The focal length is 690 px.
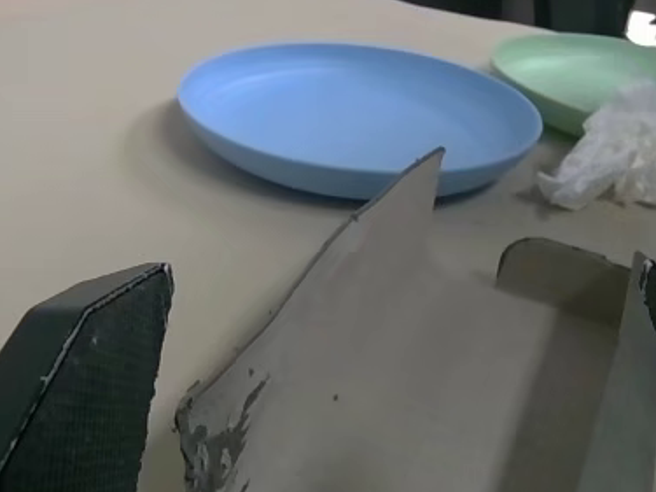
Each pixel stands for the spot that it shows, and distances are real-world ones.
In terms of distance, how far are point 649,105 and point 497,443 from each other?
0.204m

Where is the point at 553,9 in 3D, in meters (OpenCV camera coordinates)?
(0.328, -0.344, 0.985)

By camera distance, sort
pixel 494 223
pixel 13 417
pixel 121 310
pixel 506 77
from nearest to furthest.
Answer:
pixel 13 417 → pixel 121 310 → pixel 494 223 → pixel 506 77

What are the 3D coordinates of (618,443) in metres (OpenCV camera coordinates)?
(0.058, 0.040, 0.138)

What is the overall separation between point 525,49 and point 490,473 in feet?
1.212

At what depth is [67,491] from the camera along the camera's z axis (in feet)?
0.223

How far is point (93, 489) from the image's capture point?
74 mm

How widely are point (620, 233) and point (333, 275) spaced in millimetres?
177

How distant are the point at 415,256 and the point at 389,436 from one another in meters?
0.073

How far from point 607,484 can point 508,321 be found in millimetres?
99

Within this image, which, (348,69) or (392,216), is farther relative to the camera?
(348,69)

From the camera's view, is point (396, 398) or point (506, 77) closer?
point (396, 398)

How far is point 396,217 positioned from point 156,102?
239 millimetres

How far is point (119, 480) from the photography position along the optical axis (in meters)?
0.081

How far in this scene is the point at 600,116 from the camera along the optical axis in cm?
31.7

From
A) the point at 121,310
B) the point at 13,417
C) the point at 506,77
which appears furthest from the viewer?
the point at 506,77

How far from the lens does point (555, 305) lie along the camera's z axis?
23.0 cm

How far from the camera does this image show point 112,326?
8.1 cm

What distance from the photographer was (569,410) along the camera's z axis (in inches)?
7.60

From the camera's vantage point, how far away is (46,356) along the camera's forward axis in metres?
0.068

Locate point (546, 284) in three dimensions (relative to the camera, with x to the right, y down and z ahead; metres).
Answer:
(0.073, 0.013, 0.228)

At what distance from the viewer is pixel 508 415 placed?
0.190 meters
